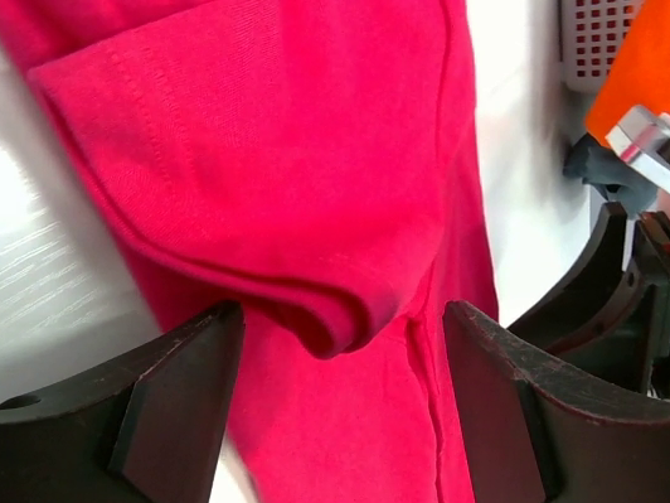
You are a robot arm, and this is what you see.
lens-to-point <79, 333> distance (centimetres): 12.8
estimated 3D distance, point <456, 456> to point <314, 54> (centimetres): 26.7
point <456, 456> farther than point <174, 57> by (centimetres): 19.9
